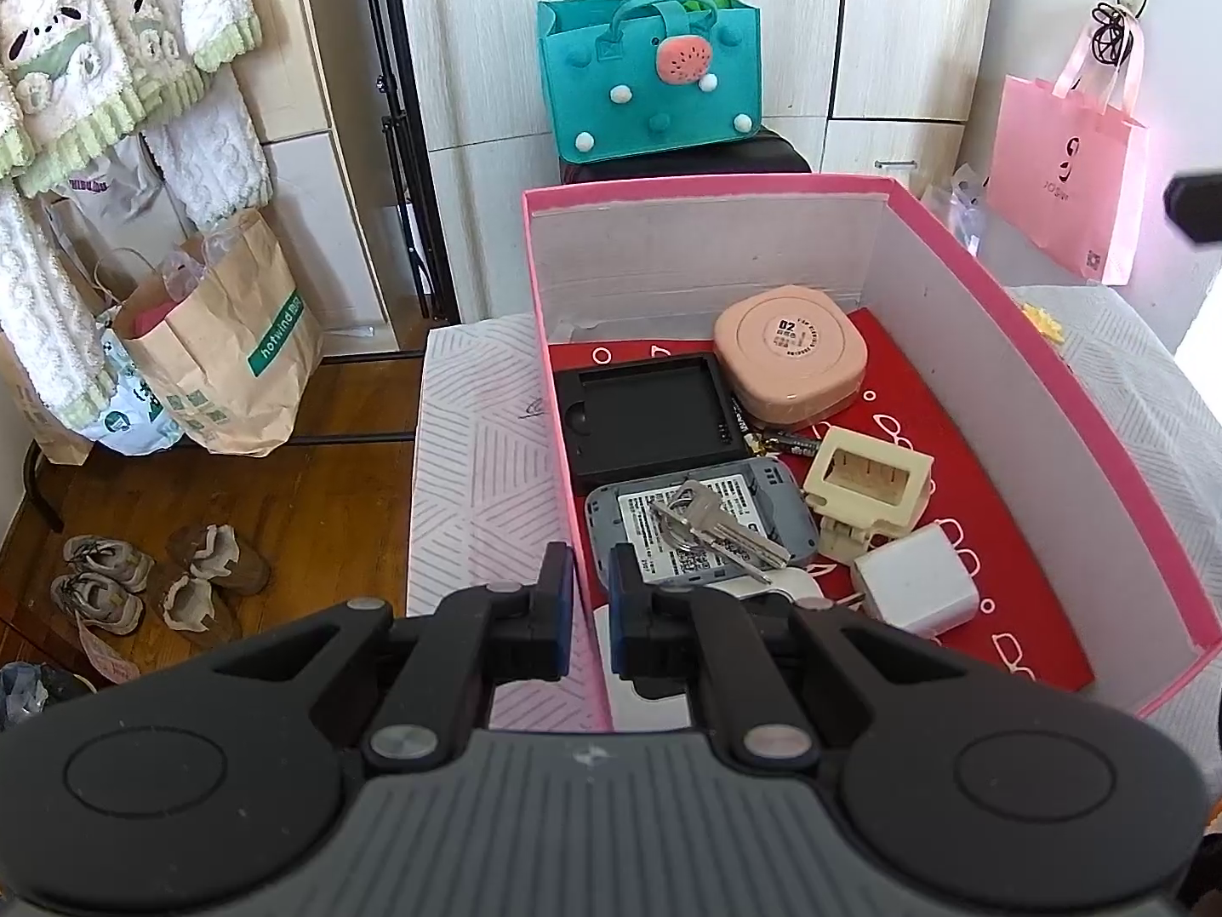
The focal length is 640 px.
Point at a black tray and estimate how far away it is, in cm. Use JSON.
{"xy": [636, 420], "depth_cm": 30.3}
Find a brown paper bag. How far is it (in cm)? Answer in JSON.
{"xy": [234, 354], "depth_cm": 86.7}
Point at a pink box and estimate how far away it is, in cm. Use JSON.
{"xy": [626, 259], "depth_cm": 32.1}
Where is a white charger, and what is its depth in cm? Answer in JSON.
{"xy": [915, 581], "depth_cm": 21.8}
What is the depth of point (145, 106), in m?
0.58
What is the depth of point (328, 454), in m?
1.17
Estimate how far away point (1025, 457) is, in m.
0.23
